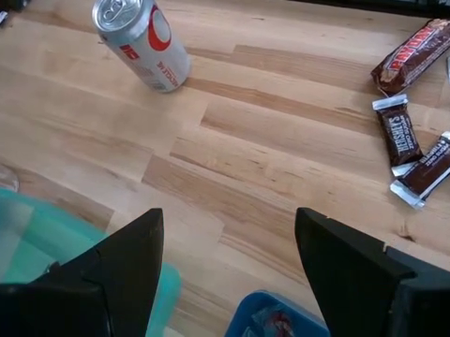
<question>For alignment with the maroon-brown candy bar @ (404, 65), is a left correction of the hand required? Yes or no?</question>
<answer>no</answer>
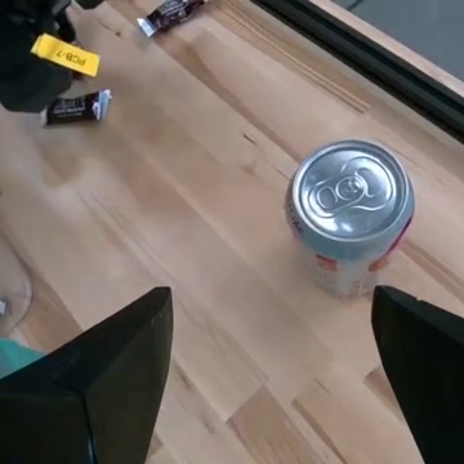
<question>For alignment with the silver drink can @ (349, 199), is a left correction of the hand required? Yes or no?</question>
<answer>no</answer>
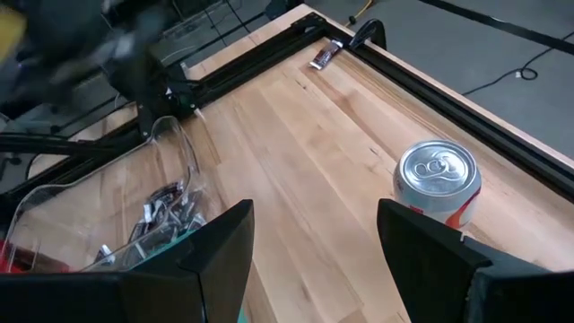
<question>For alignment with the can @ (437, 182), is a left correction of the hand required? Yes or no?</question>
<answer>no</answer>
